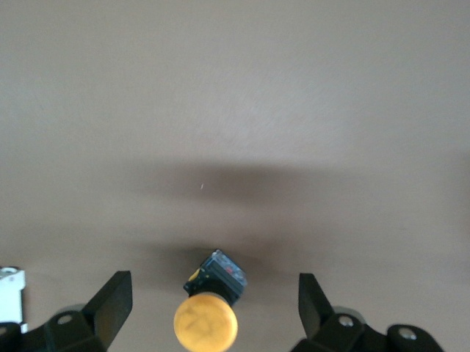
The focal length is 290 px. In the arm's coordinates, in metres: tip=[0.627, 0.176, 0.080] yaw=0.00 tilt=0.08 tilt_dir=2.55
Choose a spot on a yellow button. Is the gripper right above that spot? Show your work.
Yellow button: at (206, 321)
Spot straight below the gripper: (230, 239)
Gap right in the picture: about -0.007 m
Gap up in the picture: about -0.025 m
Picture right, in the arm's axes = (cos(yaw), sin(yaw)) = (cos(0.00), sin(0.00)) = (1.000, 0.000)
Picture up, in the arm's axes = (-sin(yaw), cos(yaw)) = (0.000, 1.000)
Move = gap right * picture right + gap up * picture up = -0.007 * (1.000, 0.000) + (-0.025) * (0.000, 1.000) = (-0.007, -0.025) m
Target = tip + move = (0.627, 0.176) + (-0.007, -0.025) = (0.620, 0.151) m
Distance to move = sqrt((-0.007)^2 + (-0.025)^2) = 0.026 m
Lined up (within 0.02 m)? 0.026 >= 0.02, so no
